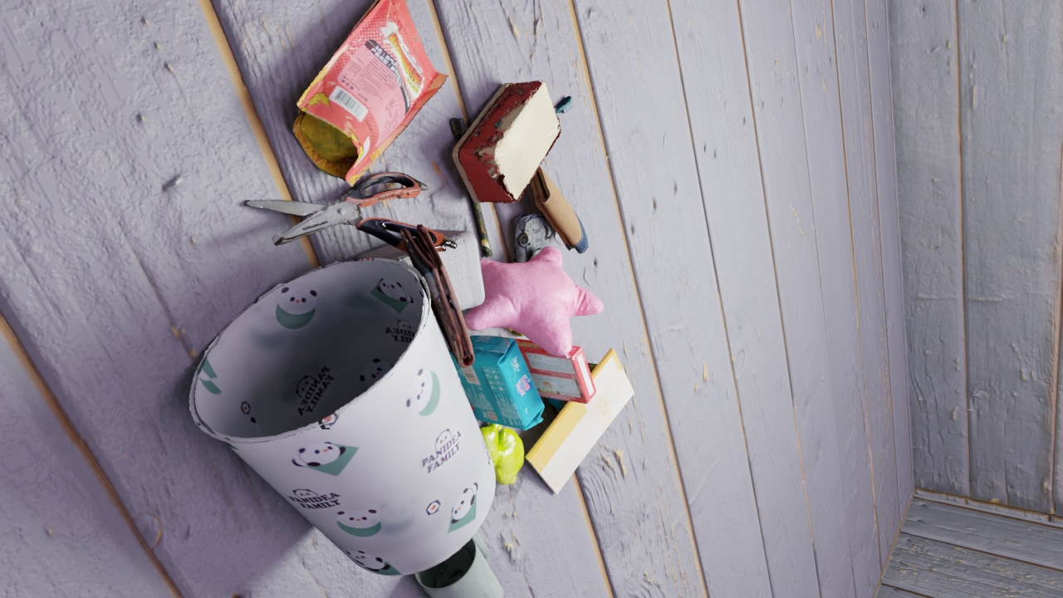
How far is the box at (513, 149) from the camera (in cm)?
97.0
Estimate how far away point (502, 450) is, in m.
1.033
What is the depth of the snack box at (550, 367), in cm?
99.8
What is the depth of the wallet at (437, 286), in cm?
76.8
